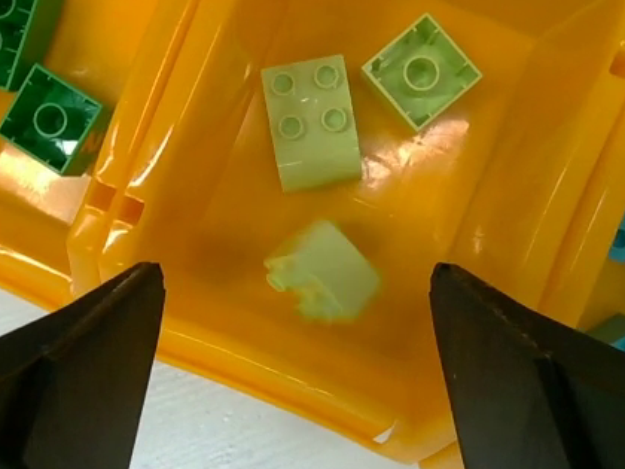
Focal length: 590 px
<question>Suppose the left side of the image were blacked out. Would the dark green lego at (52, 122) be hidden?</question>
<answer>Yes</answer>
<question>To move the green brick at (6, 11) toward the frame edge it is already nearest, should the wrist yaw right or left?</question>
<answer>Right</answer>
<question>To push the green brick at (6, 11) toward the gripper, which side of it should your hand go on, left or right, as seen from the camera?</question>
<answer>Left</answer>
